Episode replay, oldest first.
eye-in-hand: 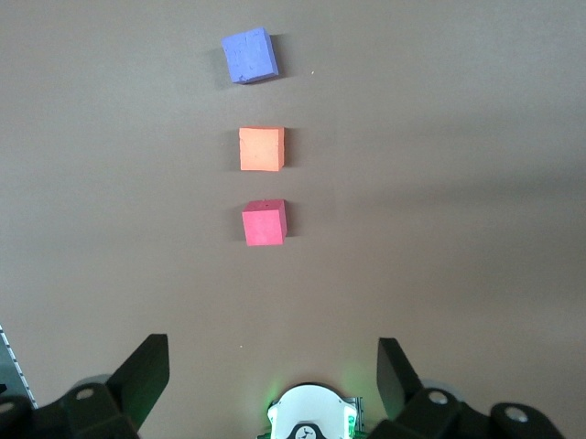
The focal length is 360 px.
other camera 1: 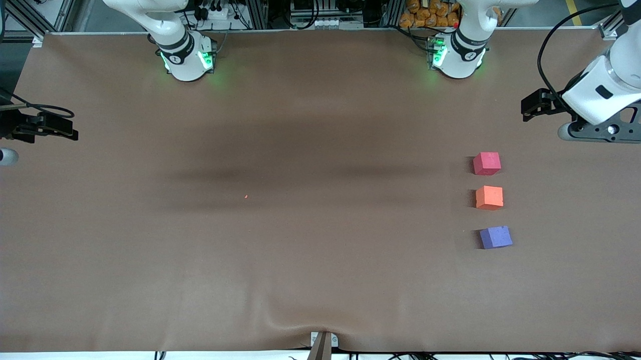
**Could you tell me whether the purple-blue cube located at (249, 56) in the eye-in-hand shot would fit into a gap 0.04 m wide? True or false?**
False

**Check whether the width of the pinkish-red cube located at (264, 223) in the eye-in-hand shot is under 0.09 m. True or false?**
True

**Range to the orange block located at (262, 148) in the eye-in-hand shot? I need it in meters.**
Close to 0.526 m.

